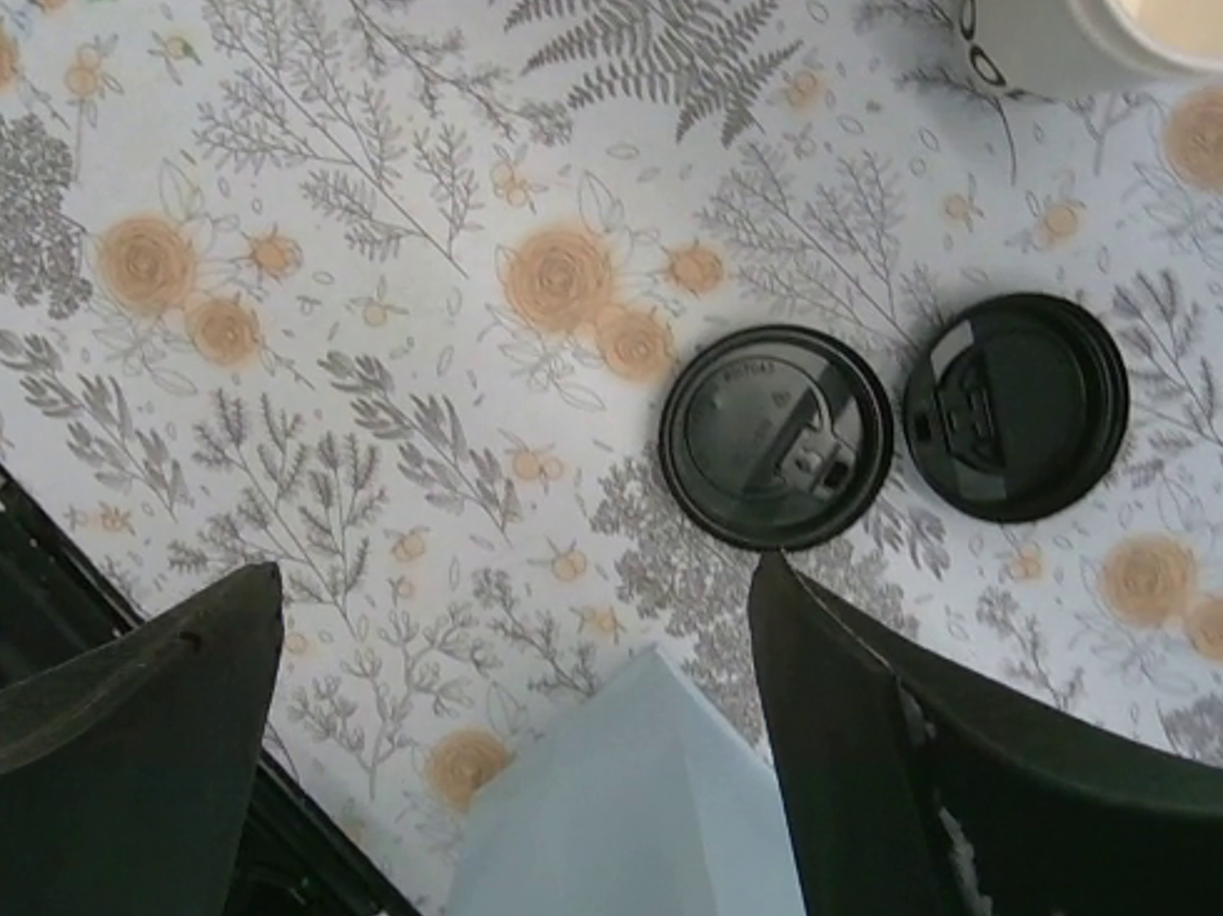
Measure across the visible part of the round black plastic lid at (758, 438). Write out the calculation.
True span ≈ 9.2 cm
Endpoints: (660, 438), (892, 438)
Apparent span = 892 − 660 = 232 px
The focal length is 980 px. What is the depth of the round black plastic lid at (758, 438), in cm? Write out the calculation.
Distance = focal length × true span ÷ apparent span = 980 × 9.2 ÷ 232 = 38.9 cm
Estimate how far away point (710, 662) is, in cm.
42.7
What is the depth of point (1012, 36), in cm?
32.7
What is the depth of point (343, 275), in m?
0.405
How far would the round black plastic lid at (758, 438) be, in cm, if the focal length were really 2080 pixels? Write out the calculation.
Distance = focal length × true span ÷ apparent span = 2080 × 9.2 ÷ 232 = 82.5 cm
